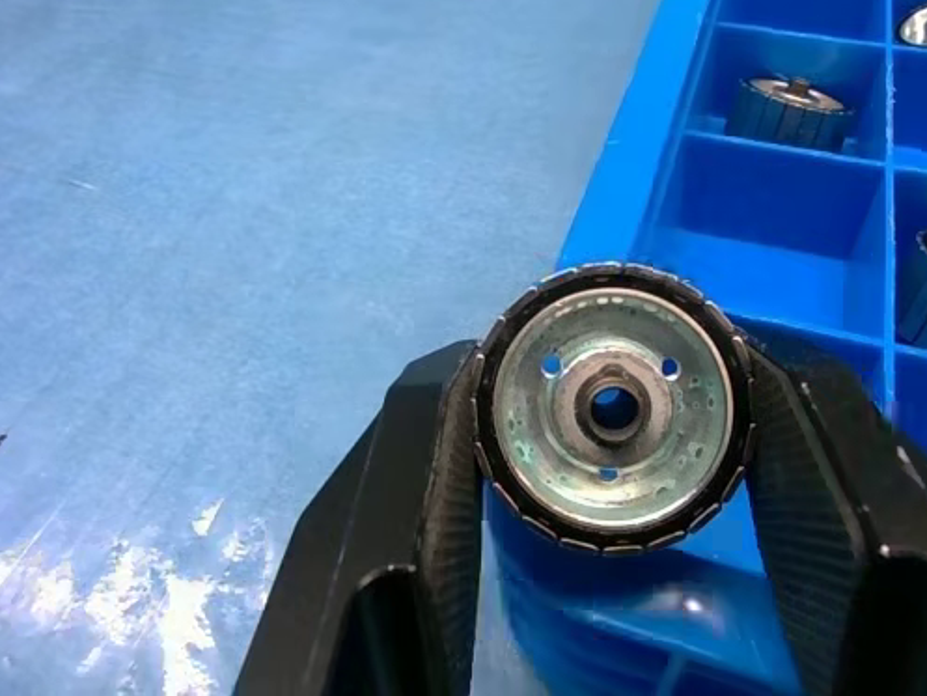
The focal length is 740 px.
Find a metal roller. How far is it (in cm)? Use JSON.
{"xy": [614, 403], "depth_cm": 9.2}
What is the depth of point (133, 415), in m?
0.178
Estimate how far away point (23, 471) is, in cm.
16.7
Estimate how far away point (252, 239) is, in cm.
22.2
